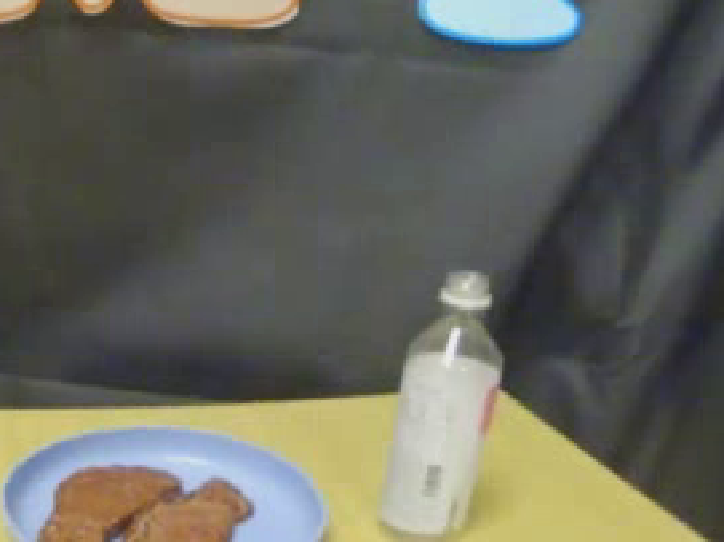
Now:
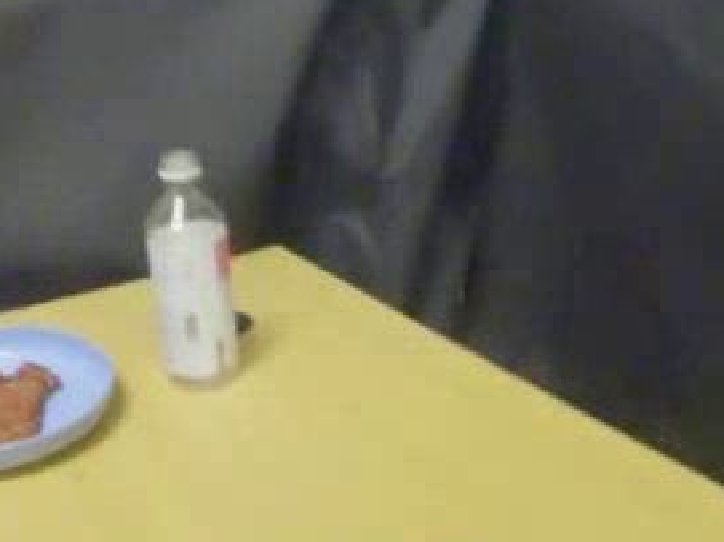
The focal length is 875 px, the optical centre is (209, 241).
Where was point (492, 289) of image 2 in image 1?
[687, 459]
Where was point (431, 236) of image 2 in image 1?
[648, 397]
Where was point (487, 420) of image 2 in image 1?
out of view
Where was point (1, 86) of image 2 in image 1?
[234, 146]
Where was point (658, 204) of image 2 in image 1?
out of view
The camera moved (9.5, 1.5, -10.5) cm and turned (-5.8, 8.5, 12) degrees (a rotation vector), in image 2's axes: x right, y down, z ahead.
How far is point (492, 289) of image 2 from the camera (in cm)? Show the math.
Same point in image 1: (687, 459)
Lens distortion: too large to triangulate
Depth ≈ 112.7 cm
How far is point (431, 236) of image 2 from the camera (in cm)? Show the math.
Same point in image 1: (648, 397)
Lens distortion: too large to triangulate
Depth ≈ 104.9 cm
